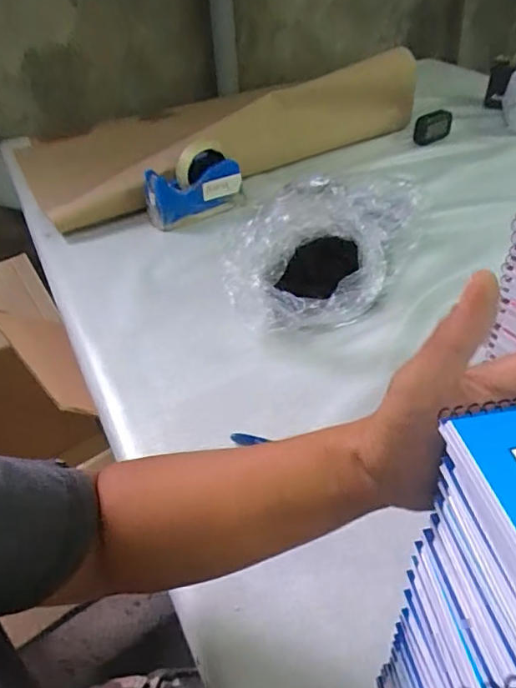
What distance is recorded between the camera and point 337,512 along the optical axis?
0.899ft

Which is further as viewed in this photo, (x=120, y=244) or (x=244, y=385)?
(x=120, y=244)

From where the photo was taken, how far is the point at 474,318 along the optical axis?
19.0 centimetres

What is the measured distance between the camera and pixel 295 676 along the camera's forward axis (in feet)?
1.257

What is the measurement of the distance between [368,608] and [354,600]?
1.2 cm

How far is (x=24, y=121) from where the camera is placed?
1.230m

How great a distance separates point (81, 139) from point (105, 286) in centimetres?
60.2

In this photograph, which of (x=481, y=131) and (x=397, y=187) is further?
(x=481, y=131)

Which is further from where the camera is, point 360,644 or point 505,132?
point 505,132

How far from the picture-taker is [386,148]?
1054 mm

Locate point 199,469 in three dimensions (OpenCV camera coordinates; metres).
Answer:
(-0.036, 0.076, 0.324)

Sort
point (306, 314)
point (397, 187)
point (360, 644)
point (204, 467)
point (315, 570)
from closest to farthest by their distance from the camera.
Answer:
1. point (204, 467)
2. point (360, 644)
3. point (315, 570)
4. point (306, 314)
5. point (397, 187)

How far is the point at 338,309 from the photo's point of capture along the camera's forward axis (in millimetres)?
620

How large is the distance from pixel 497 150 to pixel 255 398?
2.593 feet

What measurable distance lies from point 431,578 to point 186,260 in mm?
616

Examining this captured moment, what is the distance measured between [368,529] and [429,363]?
301 millimetres

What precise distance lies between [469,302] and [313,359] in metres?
0.446

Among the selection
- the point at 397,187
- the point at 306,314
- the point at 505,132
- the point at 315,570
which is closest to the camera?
the point at 315,570

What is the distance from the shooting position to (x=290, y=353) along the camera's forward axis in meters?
0.639

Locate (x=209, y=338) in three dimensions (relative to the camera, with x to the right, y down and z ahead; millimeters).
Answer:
(-59, -6, 638)

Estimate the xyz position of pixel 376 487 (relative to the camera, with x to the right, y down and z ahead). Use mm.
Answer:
(55, 67, 248)

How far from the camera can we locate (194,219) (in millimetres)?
863

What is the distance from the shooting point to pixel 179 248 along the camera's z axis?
2.674 feet
